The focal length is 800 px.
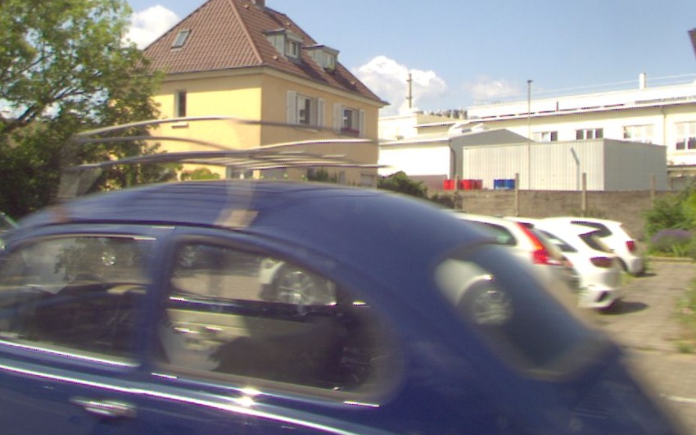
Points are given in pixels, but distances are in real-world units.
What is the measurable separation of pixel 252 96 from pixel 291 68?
127 inches

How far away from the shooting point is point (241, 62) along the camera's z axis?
30.8 m

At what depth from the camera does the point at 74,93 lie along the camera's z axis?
799 inches

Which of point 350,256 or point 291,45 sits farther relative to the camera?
point 291,45

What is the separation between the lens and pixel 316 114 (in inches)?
1352

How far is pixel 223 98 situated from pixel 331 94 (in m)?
6.21

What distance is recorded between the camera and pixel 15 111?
20259 millimetres

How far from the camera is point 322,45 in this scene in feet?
121

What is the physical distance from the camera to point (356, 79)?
40.2 meters

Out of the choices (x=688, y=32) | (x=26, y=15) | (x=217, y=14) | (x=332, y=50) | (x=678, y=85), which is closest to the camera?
(x=26, y=15)

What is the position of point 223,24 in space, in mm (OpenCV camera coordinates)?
(-5313, -7744, 33002)

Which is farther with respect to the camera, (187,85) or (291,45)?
(291,45)

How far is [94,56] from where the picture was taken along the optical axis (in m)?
19.8

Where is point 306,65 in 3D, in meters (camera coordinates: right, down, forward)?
(-1.91, -6.40, 35.09)

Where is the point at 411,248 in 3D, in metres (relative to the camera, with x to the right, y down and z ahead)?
(0.16, 0.08, 2.18)

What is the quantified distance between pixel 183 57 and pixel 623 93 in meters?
59.3

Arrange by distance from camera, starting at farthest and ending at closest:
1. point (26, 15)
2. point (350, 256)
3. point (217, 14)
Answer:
point (217, 14), point (26, 15), point (350, 256)

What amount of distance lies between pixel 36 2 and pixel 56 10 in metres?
0.74

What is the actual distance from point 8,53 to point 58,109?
4841 mm

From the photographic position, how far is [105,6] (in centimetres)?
1986

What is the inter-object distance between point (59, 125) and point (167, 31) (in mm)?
13179

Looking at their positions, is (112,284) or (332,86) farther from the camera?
(332,86)

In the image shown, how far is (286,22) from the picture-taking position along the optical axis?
38.6m
